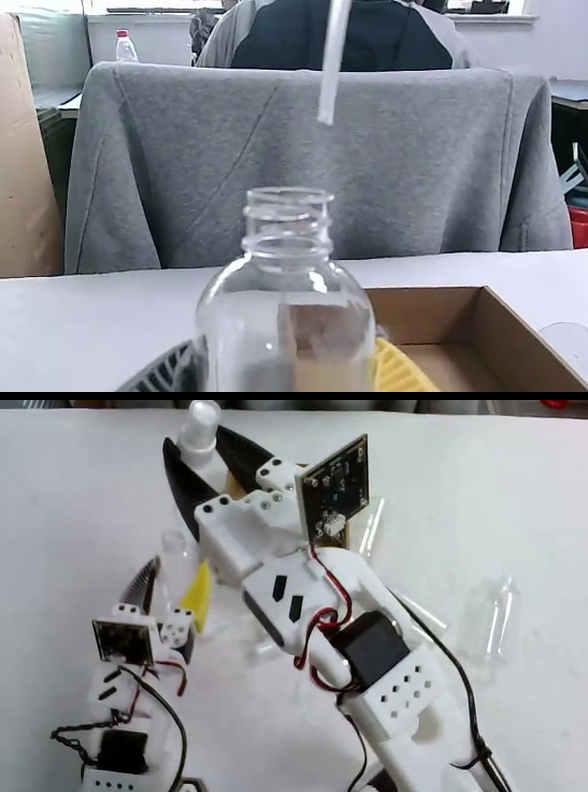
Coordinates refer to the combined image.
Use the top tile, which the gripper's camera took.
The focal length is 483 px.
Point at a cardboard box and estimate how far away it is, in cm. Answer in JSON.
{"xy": [502, 341], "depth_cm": 33.4}
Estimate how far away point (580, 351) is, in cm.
35.7
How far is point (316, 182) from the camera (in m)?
0.501
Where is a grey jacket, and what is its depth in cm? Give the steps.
Pixel: (292, 167)
Endpoints: (71, 169), (550, 145)
Span in pixels = sqrt((550 - 71)^2 + (169 - 145)^2) = 480 px
Actual span: about 50.2 cm
Distance = focal length * actual span / span in pixels = 483 * 50.2 / 480 = 50.5 cm
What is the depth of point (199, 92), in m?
0.465
